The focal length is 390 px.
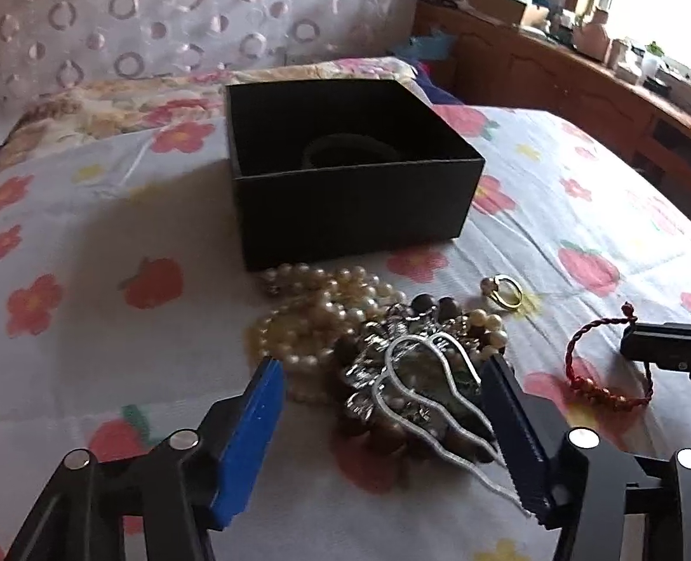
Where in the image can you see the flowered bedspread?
(68, 226)

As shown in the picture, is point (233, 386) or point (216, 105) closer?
point (233, 386)

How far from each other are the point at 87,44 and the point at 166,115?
112.1 centimetres

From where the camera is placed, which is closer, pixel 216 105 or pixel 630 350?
pixel 630 350

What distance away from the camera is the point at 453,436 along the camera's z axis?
134mm

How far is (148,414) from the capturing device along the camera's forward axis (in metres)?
0.141

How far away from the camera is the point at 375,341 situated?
0.145 metres

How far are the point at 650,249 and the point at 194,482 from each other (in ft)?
1.122

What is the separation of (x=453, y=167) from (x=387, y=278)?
0.221 feet

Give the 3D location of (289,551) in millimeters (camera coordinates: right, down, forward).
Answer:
(-22, 94, 112)

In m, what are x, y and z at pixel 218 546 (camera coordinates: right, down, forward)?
(-0.047, 0.093, 0.110)

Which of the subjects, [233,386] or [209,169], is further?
[209,169]

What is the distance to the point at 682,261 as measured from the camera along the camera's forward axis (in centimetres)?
24.4

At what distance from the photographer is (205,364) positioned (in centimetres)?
16.0

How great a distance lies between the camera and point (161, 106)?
0.960m

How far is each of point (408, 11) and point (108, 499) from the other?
94.46 inches

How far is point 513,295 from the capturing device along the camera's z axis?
0.204m

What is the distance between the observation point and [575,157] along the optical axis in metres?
0.348
